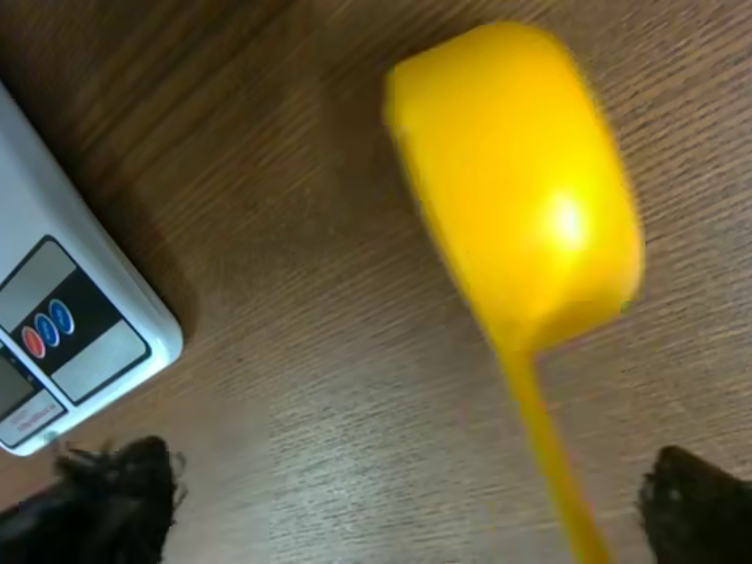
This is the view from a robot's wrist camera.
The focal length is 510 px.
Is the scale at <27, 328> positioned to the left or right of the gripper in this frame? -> left
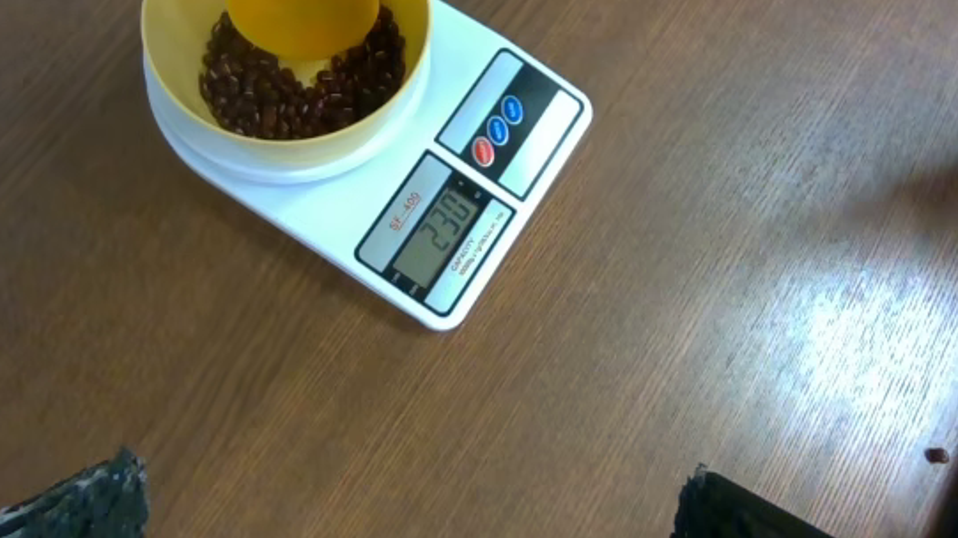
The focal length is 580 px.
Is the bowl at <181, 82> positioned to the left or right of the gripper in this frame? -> left
